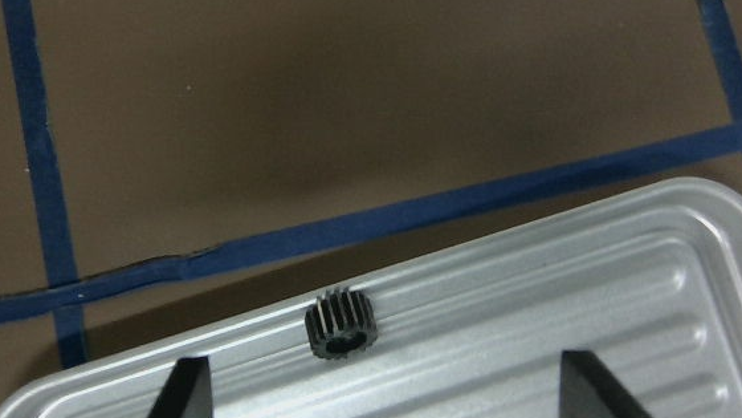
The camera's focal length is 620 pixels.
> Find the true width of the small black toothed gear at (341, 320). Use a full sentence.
From the image, the width of the small black toothed gear at (341, 320) is estimated at 2.1 cm.
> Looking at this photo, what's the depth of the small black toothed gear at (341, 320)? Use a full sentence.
The range from the camera to the small black toothed gear at (341, 320) is 18.9 cm.
